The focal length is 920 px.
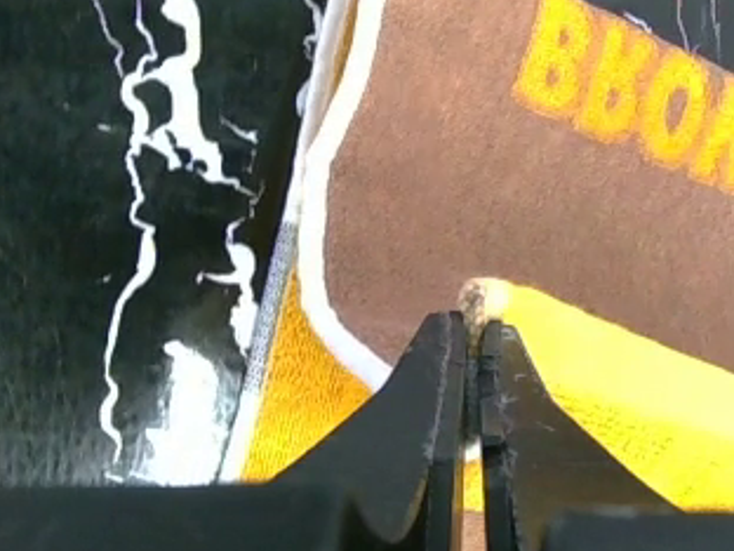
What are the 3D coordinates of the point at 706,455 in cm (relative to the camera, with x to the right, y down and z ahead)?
(6.8, 3.6, 17.7)

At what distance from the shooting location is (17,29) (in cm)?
23.7

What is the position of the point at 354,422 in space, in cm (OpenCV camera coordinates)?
(-0.1, 1.6, 10.1)

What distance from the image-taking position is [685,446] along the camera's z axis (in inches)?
6.88

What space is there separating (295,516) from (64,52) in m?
0.228

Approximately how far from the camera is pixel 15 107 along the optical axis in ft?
0.780

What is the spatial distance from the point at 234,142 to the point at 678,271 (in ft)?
0.492

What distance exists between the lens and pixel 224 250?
0.258 metres

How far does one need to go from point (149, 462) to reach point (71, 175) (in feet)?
0.253

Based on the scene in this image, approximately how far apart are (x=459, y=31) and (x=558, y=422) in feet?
0.609

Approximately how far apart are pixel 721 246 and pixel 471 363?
21.0cm

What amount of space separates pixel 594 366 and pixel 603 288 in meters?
0.124

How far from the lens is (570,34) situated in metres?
0.277

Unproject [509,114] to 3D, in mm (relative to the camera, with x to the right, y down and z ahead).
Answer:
(43, -49, 272)

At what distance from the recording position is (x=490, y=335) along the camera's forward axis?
0.135 metres

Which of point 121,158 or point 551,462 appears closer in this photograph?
point 551,462

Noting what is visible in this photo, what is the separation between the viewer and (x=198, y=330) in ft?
0.838

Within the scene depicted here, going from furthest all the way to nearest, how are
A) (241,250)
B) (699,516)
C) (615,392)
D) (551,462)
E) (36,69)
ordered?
(241,250) > (36,69) > (615,392) > (551,462) > (699,516)

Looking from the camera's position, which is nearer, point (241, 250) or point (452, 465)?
point (452, 465)

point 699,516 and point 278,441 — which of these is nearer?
point 699,516

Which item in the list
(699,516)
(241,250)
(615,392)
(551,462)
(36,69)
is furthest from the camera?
(241,250)

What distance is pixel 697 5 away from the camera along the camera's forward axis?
0.316 meters

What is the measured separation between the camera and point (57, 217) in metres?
0.242
